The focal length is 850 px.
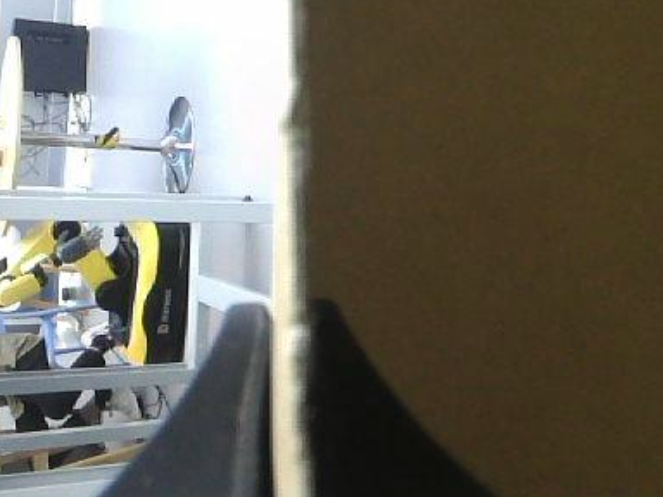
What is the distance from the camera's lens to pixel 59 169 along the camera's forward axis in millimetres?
4319

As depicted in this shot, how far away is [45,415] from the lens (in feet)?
10.831

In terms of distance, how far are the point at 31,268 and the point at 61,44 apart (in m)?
1.600

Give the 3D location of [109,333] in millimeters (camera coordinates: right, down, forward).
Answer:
(-896, 344, 3475)

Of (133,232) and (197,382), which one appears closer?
(197,382)

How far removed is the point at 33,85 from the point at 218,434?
183.01 inches

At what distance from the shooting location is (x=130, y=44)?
377.6 centimetres

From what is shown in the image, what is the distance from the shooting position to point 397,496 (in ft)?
0.247

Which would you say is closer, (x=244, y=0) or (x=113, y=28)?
(x=244, y=0)

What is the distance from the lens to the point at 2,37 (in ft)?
14.572

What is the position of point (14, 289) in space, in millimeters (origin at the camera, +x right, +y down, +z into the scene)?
(-1233, 159, 3312)

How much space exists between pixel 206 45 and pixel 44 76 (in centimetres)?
178.8

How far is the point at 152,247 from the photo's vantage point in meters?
3.133

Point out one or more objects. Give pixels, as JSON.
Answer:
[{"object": "box", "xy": [560, 114]}]

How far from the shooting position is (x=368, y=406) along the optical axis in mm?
91

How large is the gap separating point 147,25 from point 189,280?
1189 millimetres

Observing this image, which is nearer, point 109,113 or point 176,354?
point 176,354

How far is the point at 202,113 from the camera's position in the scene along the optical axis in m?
2.996
